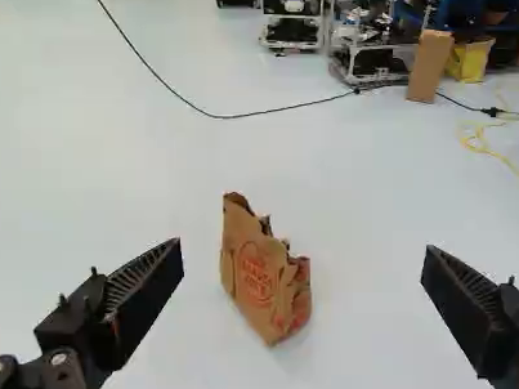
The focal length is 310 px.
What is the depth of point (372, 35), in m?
2.218
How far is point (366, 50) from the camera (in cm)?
227.4
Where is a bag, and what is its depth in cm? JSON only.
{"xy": [265, 281], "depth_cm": 90.6}
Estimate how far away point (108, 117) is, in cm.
192.6
